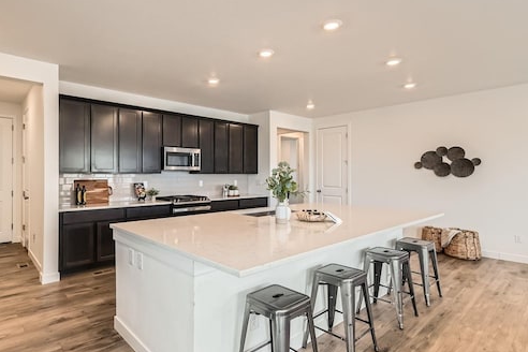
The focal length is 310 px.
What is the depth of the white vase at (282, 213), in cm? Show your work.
Opposite edges: (284, 199), (284, 224)
Actual size ≈ 20.6 cm
Size in pixels = 224 - 199 = 25 px
Distance = focal length × actual size / size in pixels = 310 × 20.6 / 25 = 255.4 cm
